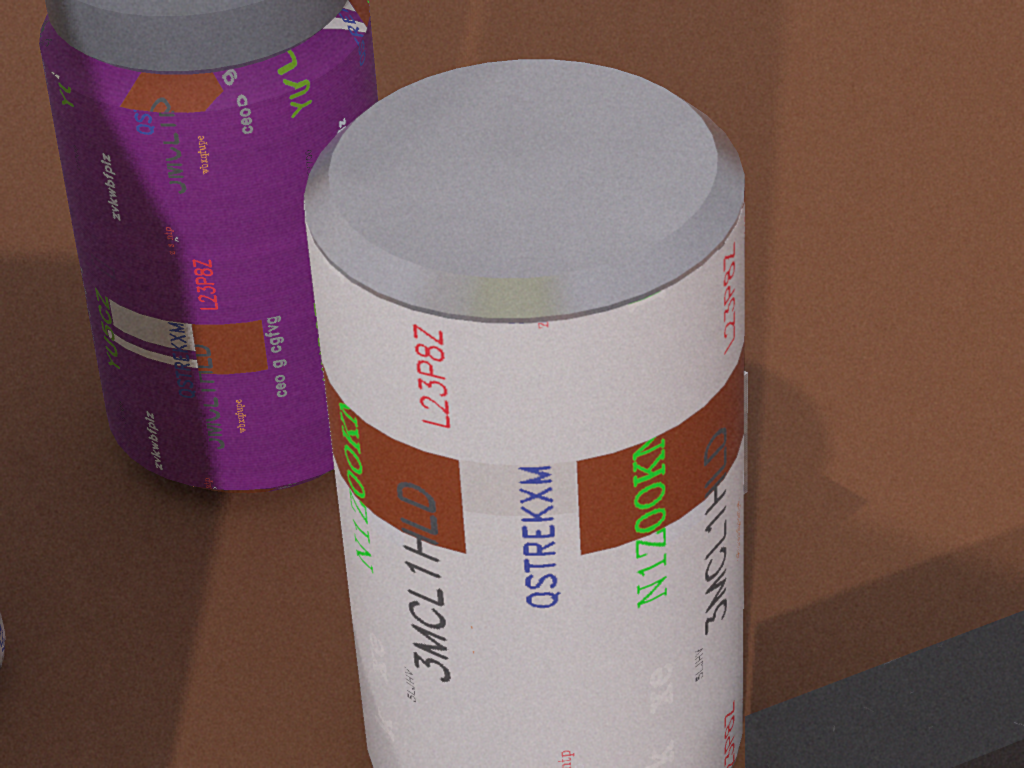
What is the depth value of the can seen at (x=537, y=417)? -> Roughly 39.6 centimeters
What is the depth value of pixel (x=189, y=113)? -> Roughly 47.8 centimeters
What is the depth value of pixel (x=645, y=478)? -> Roughly 40.9 centimeters
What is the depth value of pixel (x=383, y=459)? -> Roughly 41.3 centimeters
